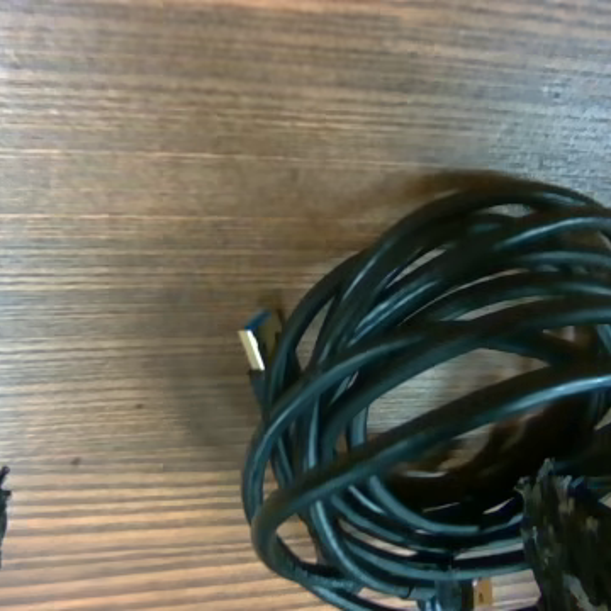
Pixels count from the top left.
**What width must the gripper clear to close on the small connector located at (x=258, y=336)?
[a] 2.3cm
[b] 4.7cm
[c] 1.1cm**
c

